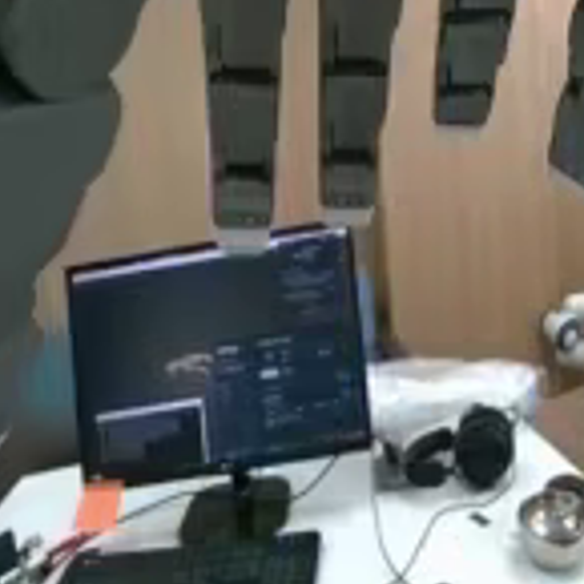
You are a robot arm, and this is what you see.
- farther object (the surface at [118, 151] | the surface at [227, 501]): the surface at [118, 151]
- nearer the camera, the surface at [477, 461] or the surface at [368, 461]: the surface at [477, 461]
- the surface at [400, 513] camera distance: 98 centimeters
